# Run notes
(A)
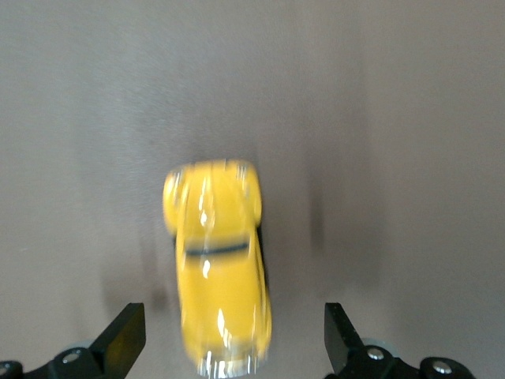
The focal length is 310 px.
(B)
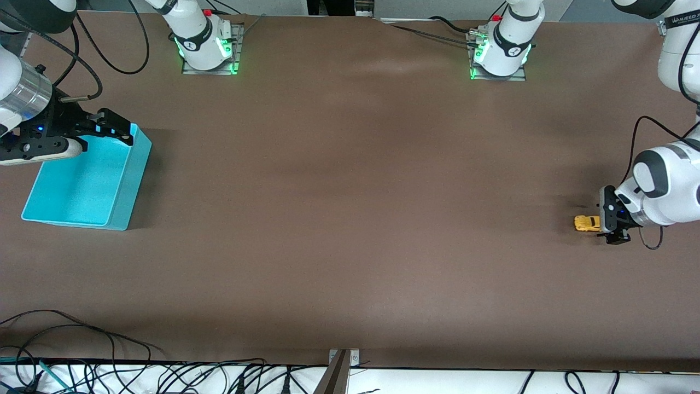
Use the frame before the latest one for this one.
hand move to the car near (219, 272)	left: 0.5 cm / up: 3.1 cm / back: 3.1 cm
